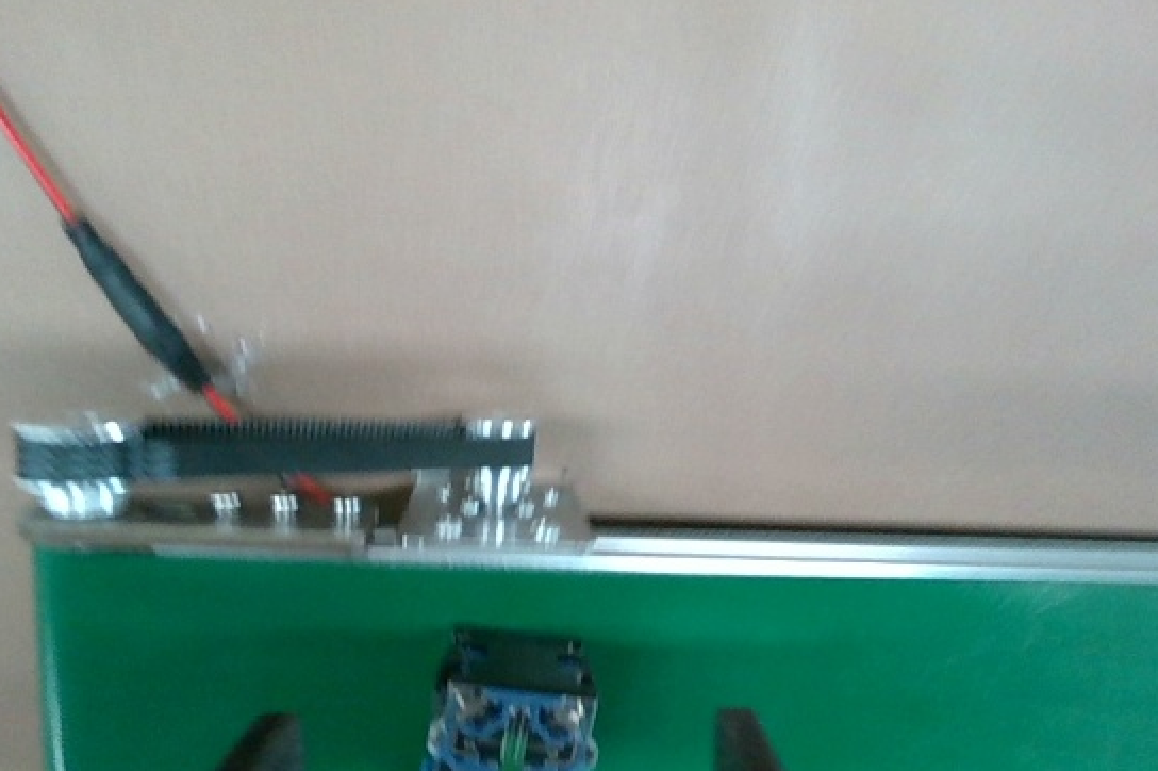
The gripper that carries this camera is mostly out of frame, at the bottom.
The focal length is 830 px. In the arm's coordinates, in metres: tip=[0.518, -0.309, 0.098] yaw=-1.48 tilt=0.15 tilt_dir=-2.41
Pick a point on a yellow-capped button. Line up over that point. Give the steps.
Yellow-capped button: at (509, 748)
Spot straight below the gripper: (508, 704)
Offset right in the picture: about 0.000 m
Offset up in the picture: about -0.007 m
Picture right, in the arm's axes = (cos(yaw), sin(yaw)) = (cos(-1.48), sin(-1.48)) = (0.091, -0.996)
Picture up, in the arm's axes = (-sin(yaw), cos(yaw)) = (0.996, 0.091)
Move = offset right * picture right + offset up * picture up = 0.000 * (0.091, -0.996) + (-0.007) * (0.996, 0.091) = (-0.007, -0.001) m
Target = tip + move = (0.518, -0.309) + (-0.007, -0.001) = (0.511, -0.310) m
Length of the move = sqrt((-0.007)^2 + (-0.001)^2) = 0.007 m
Lined up to begin with (within 0.02 m)? 0.007 < 0.02, so yes
